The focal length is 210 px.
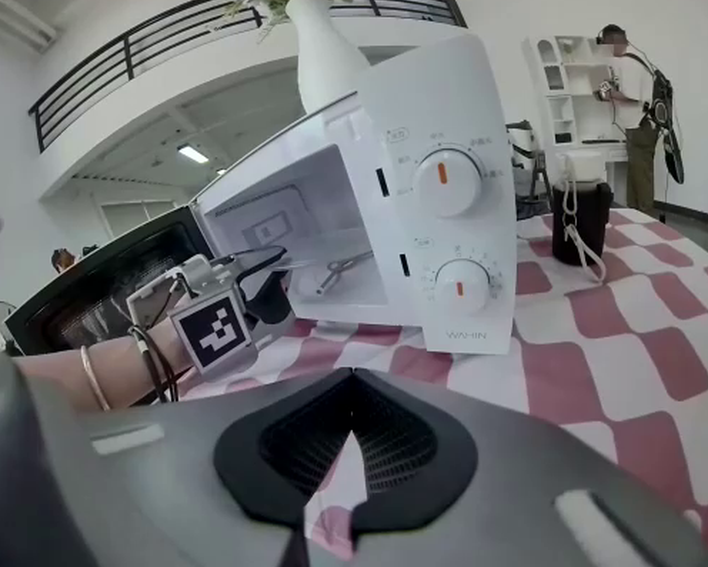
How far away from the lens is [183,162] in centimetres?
281.0

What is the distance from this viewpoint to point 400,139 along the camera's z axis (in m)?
0.112

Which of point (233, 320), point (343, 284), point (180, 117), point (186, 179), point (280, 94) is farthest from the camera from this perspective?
point (186, 179)

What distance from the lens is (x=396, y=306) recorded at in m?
0.235

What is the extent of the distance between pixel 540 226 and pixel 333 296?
453 mm

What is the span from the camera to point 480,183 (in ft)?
0.315

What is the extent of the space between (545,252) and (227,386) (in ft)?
1.850

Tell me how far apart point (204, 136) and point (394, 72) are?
386.4cm

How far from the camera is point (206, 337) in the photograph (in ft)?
0.468

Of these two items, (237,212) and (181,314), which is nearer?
(181,314)

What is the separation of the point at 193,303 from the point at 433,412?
162 millimetres

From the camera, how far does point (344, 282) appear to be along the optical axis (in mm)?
350

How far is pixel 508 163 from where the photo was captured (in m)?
0.094

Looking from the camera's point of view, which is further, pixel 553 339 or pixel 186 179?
pixel 186 179

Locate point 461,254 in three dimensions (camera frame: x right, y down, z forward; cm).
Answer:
(7.4, -1.9, 13.8)

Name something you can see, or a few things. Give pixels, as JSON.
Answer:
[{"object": "black container", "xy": [581, 216]}]

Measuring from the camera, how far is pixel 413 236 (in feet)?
0.480

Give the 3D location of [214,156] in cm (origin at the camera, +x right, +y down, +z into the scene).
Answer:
(-255.9, -227.6, 316.8)
